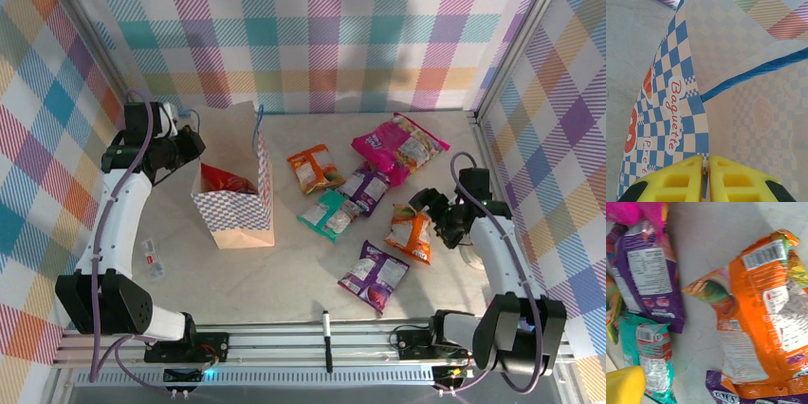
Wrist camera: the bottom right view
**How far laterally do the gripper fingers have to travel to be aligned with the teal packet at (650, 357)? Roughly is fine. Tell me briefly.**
About 120mm left.

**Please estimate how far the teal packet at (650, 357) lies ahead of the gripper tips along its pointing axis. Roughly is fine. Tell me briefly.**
135mm in the pointing direction.

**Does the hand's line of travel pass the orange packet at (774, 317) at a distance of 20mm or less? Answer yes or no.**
No.

